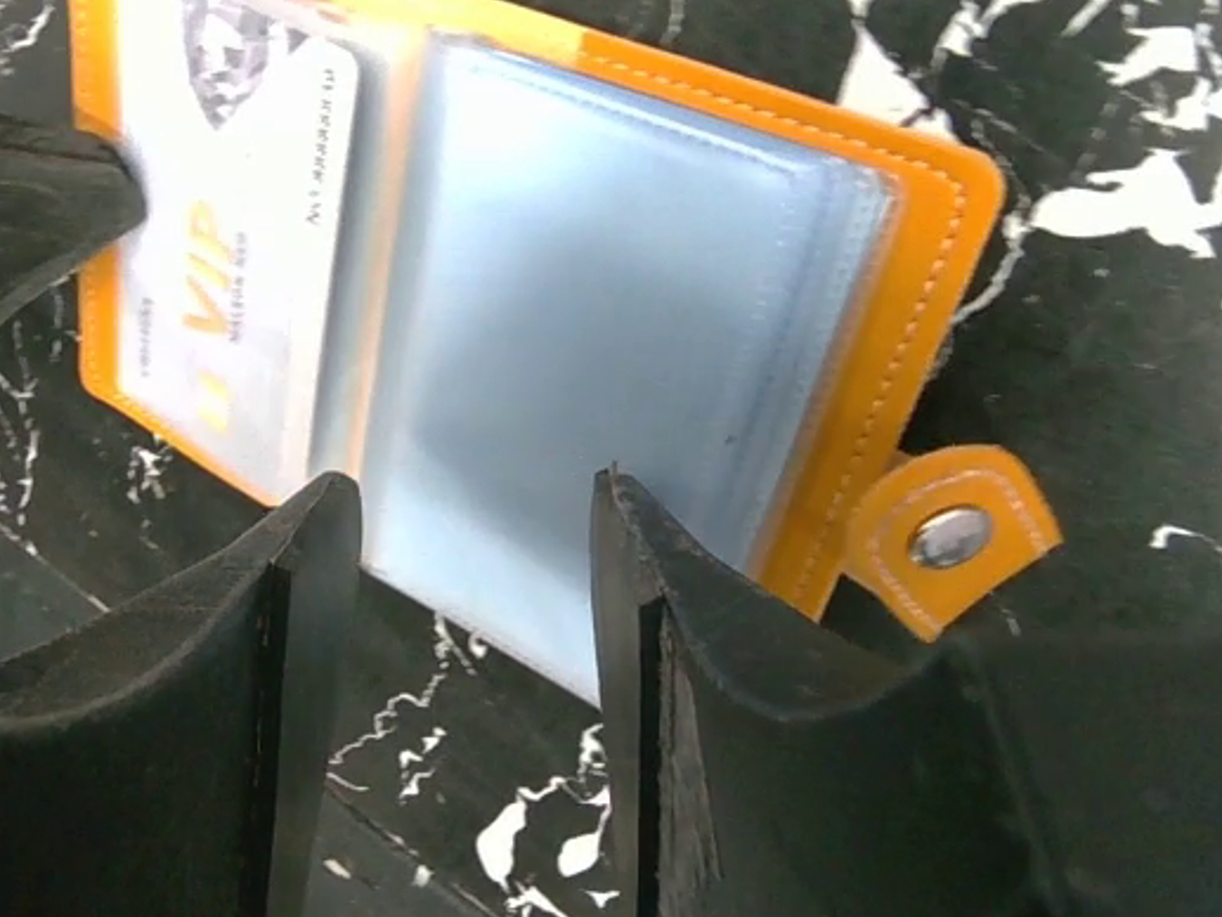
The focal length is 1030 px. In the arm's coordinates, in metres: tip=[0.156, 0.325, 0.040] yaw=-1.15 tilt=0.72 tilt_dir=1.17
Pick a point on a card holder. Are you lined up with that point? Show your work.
Card holder: pixel (627, 263)
Where the gripper would land, going straight down: (522, 454)
Gap right in the image: about 0.016 m
Gap up in the image: about 0.033 m
Image right, in the arm's axes = (cos(yaw), sin(yaw)) = (cos(-1.15), sin(-1.15)) = (0.408, -0.913)
Image up, in the arm's axes = (-sin(yaw), cos(yaw)) = (0.913, 0.408)
Move = gap right * image right + gap up * image up = 0.016 * (0.408, -0.913) + 0.033 * (0.913, 0.408) = (0.037, -0.001) m
New position = tip + move = (0.156, 0.325) + (0.037, -0.001) = (0.193, 0.324) m
Distance to move = sqrt(0.037^2 + (-0.001)^2) = 0.037 m
Lined up (within 0.02 m)? 0.037 >= 0.02, so no
